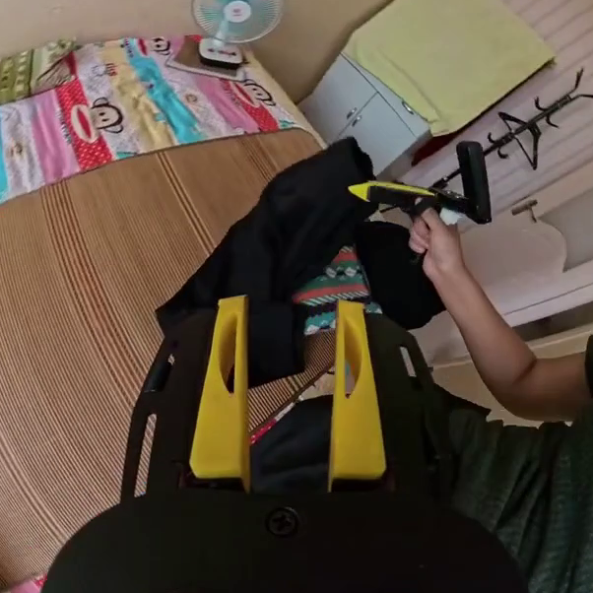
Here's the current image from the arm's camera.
Prompt: Assess if pixel [99, 150] is at a larger distance from the camera than pixel [531, 216].
Response: No

Prompt: Is a ribbed woven mat in the frame?
Response: Yes

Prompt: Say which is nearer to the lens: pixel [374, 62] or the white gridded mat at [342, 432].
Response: No white gridded mat in view

Prompt: How far into the scene is pixel [537, 257], counting from the camera?
Response: 1365 millimetres

